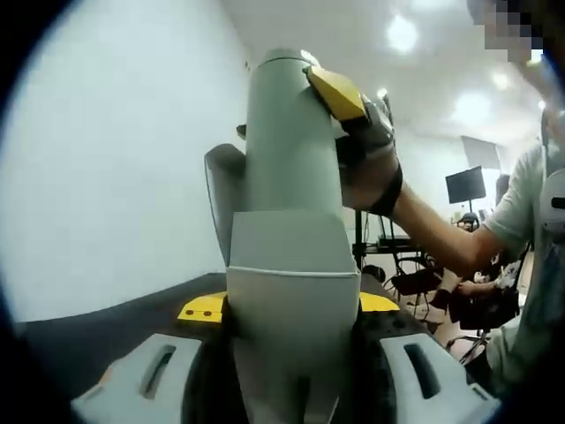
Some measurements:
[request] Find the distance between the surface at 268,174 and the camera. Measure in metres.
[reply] The surface at 268,174 sits about 0.094m away.
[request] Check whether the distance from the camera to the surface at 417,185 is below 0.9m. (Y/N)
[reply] N
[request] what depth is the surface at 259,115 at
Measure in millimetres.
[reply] 102mm.
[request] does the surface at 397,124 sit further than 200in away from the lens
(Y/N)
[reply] N
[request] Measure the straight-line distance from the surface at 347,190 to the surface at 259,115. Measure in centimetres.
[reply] It's about 12.6cm.
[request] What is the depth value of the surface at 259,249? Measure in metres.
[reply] The camera is 0.088m from the surface at 259,249.
